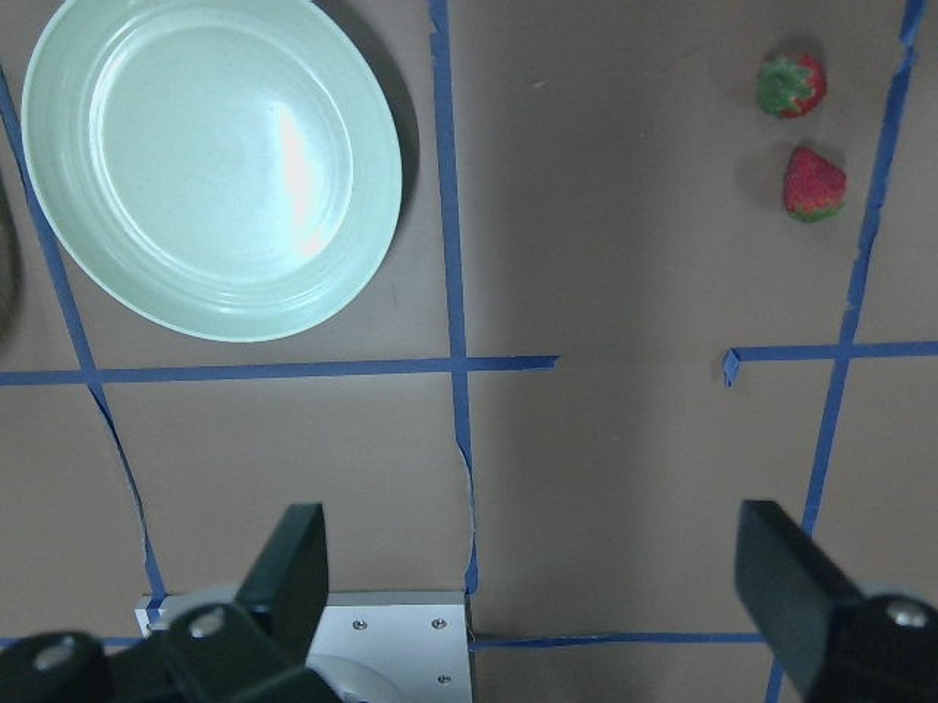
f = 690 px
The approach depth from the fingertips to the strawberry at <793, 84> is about 8.0 inches.
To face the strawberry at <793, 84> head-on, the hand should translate 5.3 inches to the right and 5.0 inches up.
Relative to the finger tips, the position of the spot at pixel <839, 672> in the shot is lower.
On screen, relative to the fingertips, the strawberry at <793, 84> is higher.
